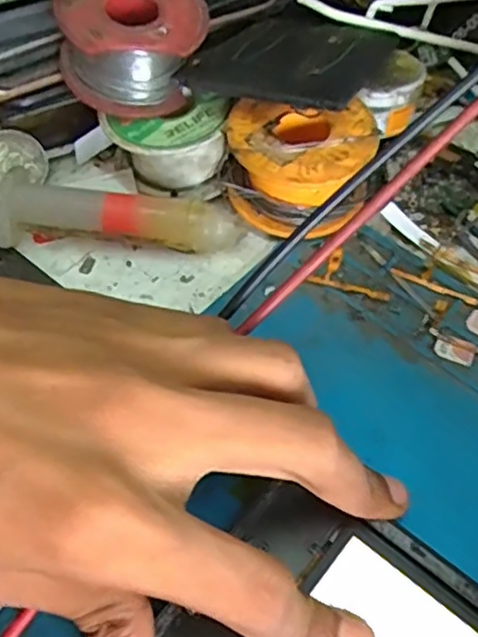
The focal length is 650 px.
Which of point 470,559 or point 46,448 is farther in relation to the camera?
point 470,559

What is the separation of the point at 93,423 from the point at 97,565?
2.7 centimetres

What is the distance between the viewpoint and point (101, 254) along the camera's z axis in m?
0.24

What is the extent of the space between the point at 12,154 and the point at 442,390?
7.32 inches

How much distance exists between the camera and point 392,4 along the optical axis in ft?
0.90

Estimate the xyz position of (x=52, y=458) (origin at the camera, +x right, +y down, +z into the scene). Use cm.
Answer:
(-3.5, 2.6, 12.1)

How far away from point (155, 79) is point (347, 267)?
9.7 cm

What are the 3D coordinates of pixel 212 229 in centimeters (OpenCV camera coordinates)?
(-0.9, -3.2, 23.4)

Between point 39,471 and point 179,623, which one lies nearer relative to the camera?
point 39,471

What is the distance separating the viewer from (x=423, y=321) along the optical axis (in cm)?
22.4

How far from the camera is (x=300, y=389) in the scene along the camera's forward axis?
0.16 m

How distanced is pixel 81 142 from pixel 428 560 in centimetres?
19.8

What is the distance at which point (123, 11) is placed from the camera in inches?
9.01

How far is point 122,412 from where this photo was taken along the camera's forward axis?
5.12 inches

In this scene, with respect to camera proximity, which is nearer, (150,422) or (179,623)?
(150,422)

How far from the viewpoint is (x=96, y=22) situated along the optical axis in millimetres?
224

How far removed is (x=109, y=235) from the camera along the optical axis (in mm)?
237

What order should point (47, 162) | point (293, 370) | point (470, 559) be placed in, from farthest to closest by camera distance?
point (47, 162), point (470, 559), point (293, 370)

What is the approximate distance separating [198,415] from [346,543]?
0.222 feet

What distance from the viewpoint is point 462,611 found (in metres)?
0.17

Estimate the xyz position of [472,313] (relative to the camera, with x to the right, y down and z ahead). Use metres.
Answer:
(0.081, -0.001, 0.225)

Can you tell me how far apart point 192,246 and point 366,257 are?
0.211ft

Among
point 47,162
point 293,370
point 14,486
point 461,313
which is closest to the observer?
point 14,486
